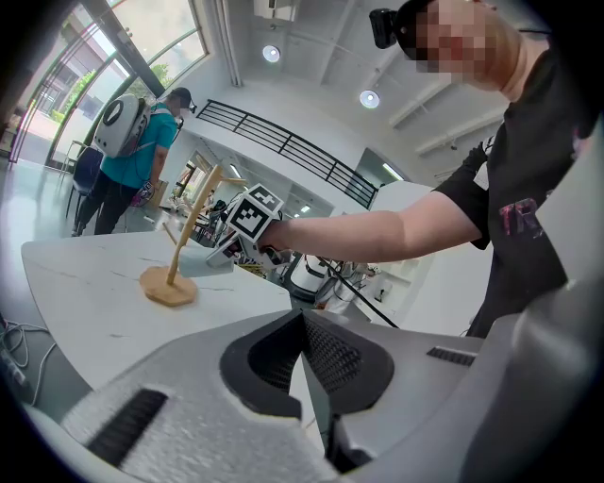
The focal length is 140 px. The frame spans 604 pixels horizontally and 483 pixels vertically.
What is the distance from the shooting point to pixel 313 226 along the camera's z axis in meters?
0.264

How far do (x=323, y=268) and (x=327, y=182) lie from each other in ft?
7.532

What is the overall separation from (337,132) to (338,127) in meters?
0.184

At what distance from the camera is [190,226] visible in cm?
29.5

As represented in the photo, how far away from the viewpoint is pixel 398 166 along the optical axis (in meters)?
3.713

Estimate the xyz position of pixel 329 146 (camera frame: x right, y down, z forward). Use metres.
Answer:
(0.780, -2.640, 3.563)

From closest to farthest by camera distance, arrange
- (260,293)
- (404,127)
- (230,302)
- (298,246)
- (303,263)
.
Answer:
(298,246) → (230,302) → (260,293) → (303,263) → (404,127)

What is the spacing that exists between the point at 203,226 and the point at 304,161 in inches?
117.11

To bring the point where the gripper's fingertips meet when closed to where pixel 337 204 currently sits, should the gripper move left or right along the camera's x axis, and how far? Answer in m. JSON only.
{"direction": "right", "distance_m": 0.948}

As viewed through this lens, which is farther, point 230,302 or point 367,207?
point 367,207

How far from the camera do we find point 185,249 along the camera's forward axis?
0.284 m

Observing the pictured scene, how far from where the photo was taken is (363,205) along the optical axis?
385.2 centimetres

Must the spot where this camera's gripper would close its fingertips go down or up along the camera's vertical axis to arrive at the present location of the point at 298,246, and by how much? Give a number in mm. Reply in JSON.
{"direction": "up", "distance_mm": 41}

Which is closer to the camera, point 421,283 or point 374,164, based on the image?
point 421,283

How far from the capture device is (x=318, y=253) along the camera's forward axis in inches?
10.81

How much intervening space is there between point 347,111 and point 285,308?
5361 millimetres

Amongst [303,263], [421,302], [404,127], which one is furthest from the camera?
[404,127]

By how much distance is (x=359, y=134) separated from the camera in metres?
3.548

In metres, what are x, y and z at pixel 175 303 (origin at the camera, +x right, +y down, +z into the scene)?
(-0.300, 0.150, 0.254)

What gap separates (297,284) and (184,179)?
18.701 ft

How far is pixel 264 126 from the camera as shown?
332.8 cm

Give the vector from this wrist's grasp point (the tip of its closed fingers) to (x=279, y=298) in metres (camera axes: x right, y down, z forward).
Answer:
(-0.109, 0.212, 0.504)

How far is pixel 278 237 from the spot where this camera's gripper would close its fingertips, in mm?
184

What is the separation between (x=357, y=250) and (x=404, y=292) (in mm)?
2210

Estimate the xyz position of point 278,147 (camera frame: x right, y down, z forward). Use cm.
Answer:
(-63.1, -251.5, 344.8)

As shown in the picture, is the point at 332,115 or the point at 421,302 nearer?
the point at 421,302

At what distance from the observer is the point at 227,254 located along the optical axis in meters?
0.270
